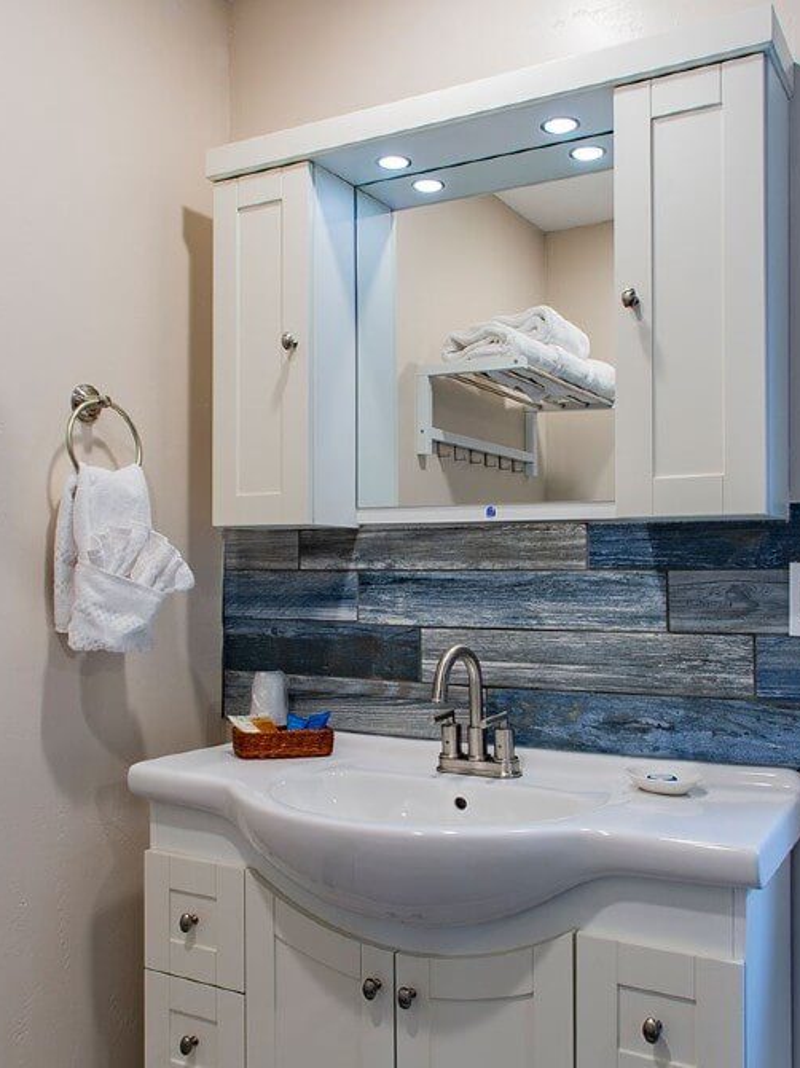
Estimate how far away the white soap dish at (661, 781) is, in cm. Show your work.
Edges: (629, 777), (700, 784)
True size ≈ 9.5 cm
Size in pixels = √((700 - 629)² + (784 - 777)²) = 71 px
Focal length ≈ 1150 px
Distance = focal length × true size / size in pixels = 1150 × 9.5 / 71 = 153.9 cm
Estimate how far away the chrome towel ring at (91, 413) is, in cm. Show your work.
Edges: (76, 385), (76, 468)
True size ≈ 13.1 cm
Size in pixels = 468 - 385 = 83 px
Distance = focal length × true size / size in pixels = 1150 × 13.1 / 83 = 181.5 cm
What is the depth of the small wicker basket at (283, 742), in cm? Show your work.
Edges: (230, 744), (334, 744)
True size ≈ 16.5 cm
Size in pixels = 334 - 230 = 104 px
Distance = focal length × true size / size in pixels = 1150 × 16.5 / 104 = 182.5 cm
